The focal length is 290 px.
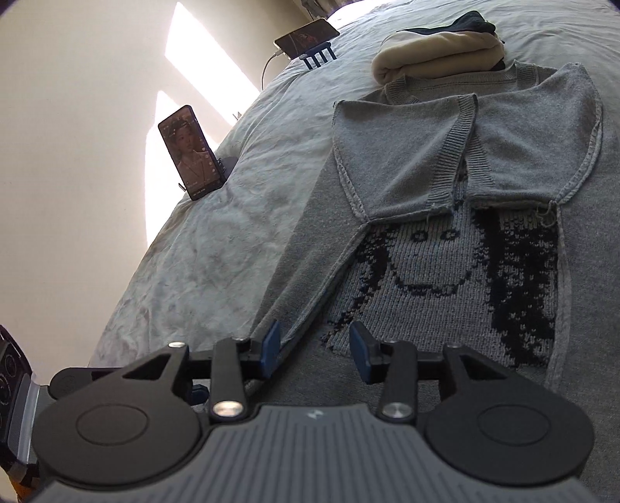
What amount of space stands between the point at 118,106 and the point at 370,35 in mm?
997

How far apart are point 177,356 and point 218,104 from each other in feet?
5.034

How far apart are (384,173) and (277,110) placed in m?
0.361

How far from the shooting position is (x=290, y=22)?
1704 millimetres

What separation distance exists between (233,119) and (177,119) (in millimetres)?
1083

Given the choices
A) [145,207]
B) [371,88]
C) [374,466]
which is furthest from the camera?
[145,207]

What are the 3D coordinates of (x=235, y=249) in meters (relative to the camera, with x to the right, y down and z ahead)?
(-0.089, -0.008, 0.322)

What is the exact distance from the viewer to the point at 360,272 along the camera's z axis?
20.9cm

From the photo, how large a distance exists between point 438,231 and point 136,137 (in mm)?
1226

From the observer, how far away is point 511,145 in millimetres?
179

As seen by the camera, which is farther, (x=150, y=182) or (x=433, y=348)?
(x=150, y=182)

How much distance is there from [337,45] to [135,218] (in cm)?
95.6

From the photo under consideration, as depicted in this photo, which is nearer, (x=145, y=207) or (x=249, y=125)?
(x=249, y=125)

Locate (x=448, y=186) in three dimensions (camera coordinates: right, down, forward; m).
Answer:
(0.103, -0.054, 0.197)

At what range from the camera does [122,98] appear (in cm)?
87.8

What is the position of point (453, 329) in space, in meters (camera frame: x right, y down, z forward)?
(0.080, 0.041, 0.146)

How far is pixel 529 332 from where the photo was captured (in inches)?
4.62

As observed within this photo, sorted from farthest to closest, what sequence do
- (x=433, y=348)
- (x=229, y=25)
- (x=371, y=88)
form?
(x=229, y=25)
(x=371, y=88)
(x=433, y=348)

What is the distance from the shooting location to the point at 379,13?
720 mm

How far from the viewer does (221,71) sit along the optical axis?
4.206ft

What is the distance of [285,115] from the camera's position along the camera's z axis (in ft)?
1.548

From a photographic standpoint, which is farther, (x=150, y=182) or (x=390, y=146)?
(x=150, y=182)

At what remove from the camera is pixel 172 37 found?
1.007m
